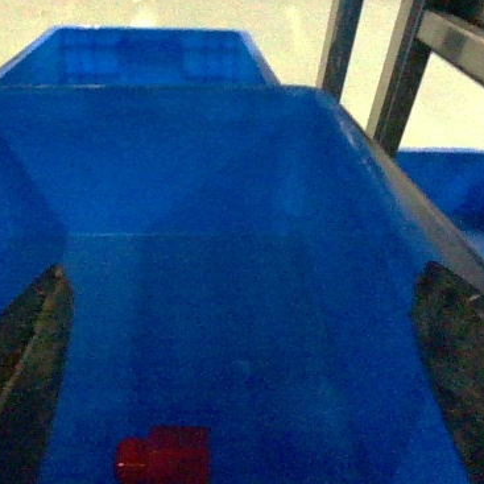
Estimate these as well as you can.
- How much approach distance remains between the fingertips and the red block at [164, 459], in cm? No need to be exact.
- 11 cm.
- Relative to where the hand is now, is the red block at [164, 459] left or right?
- Left.
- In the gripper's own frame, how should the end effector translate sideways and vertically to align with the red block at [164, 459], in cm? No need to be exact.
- Left 2 cm, then down 22 cm.
